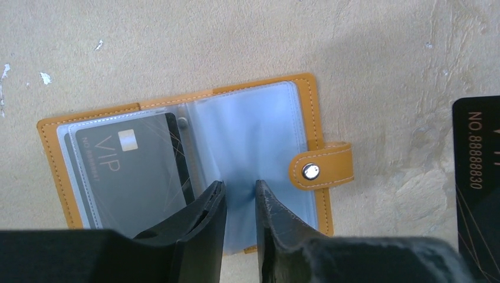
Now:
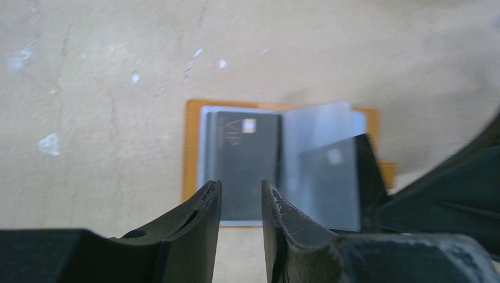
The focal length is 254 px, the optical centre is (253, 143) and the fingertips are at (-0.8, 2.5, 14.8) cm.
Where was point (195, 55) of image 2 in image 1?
[3, 76]
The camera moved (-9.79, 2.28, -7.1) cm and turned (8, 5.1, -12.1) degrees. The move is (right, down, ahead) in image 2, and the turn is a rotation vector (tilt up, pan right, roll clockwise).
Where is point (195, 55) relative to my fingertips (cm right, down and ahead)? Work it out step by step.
Match in image 1: (3, 76)
Lens distortion: small
Corrected for the turn = (3, 76) rotated by (-8, -5.1, 12.1) degrees = (-16, 53)
Disparity in x = -16 - 195 = -211 px
Pixels from centre = -16 - 253 = -269 px
Depth = (focal length * move right - pixels from centre * move ahead) / disparity = (254 * (-9.79) - (-269) * (-7.1)) / (-211) = (-2486.66 - 1909.9) / (-211) = -4396.56 / (-211) = 20.8 cm
Right of the camera = (x - centre x) * depth / focal length = (195 - 253) * 20.8 / 254 = -4.7 cm
Down from the camera = (y - centre y) * depth / focal length = (55 - 143) * 20.8 / 254 = -7.2 cm
Offset = (right, down, depth) - fingertips = (-4.7, -7.2, 20.8) - (-0.8, 2.5, 14.8) = (-3.9, -9.7, 6.0) cm
Is that point where the fingertips would close? no
